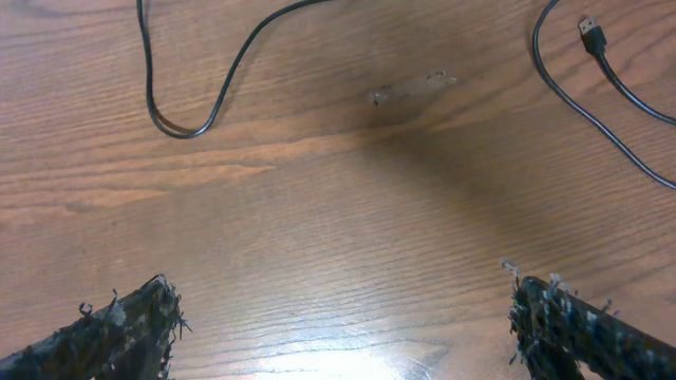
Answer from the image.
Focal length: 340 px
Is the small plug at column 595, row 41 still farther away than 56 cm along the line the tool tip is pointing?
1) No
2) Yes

1

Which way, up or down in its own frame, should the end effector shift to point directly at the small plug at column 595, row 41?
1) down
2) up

2

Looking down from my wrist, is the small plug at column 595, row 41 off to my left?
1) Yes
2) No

2

